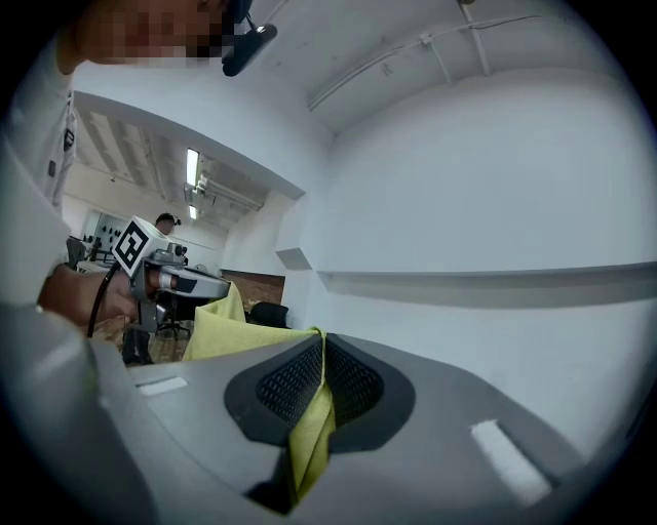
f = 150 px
* **pixel column 198, row 243 rearward offset from pixel column 333, row 264:** 4.17 m.
* **nearer to lens (pixel column 446, row 304 / pixel column 339, row 288):** Pixel column 446, row 304.
* **nearer of pixel column 194, row 200 and pixel column 201, row 208:** Pixel column 194, row 200.
* **lens-to-pixel column 401, row 194 distance:** 0.84 m.
* **Distance (pixel column 201, row 208, pixel column 401, row 194):** 4.97 m.
